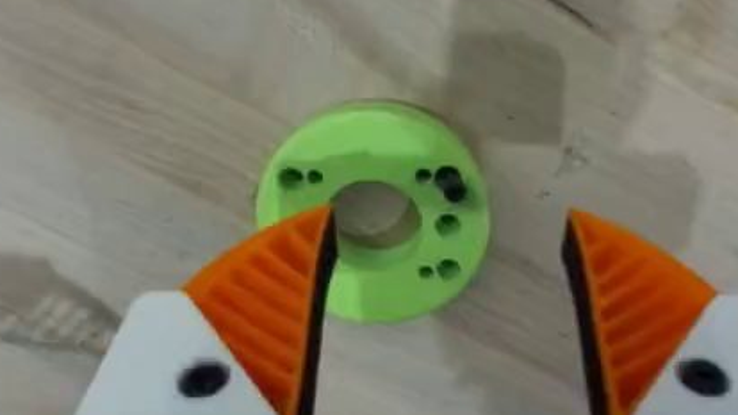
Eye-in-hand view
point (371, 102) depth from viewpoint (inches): 9.7
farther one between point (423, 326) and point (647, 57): point (423, 326)
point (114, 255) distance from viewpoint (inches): 11.4
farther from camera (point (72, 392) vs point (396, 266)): point (72, 392)
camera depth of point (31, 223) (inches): 11.3
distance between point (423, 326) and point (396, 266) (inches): 1.7
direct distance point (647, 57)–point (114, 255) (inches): 9.0
